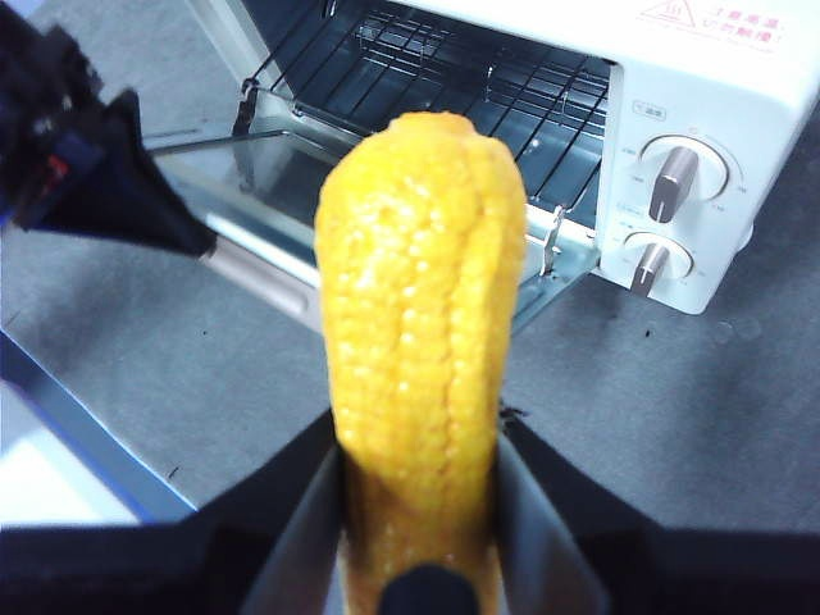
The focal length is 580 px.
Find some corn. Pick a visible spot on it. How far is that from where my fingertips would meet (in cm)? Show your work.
Where the fingertips would meet: at (419, 417), depth ~ 13.4 cm
Corn: at (419, 218), depth ~ 8.6 cm
Ahead = object depth - fingertip depth = 8.6 - 13.4 = -4.8 cm
Right of the fingertips ~ 0.0 cm
Down from the fingertips ~ -3.9 cm
Straight-line distance = sqrt(ahead**2 + right**2 + down**2) = sqrt((-4.8)**2 + 0.0**2 + (-3.9)**2) = 6.2 cm
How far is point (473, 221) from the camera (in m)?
0.09
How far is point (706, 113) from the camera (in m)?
0.22
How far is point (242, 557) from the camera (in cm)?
6.7
